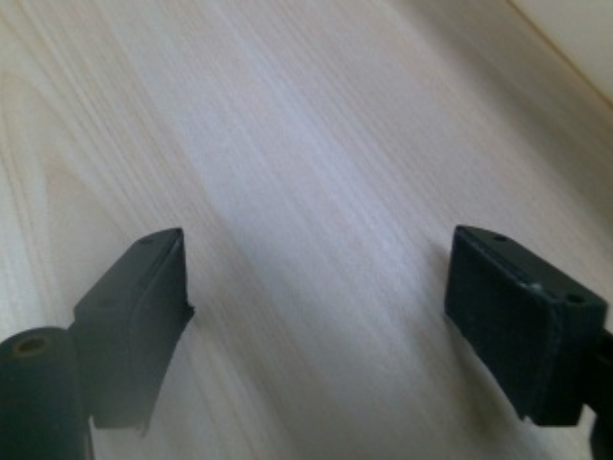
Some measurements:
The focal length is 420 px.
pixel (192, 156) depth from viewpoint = 123 mm
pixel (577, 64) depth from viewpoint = 126 mm
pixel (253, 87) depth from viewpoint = 129 mm
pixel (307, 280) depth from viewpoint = 112 mm
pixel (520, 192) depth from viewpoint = 117 mm
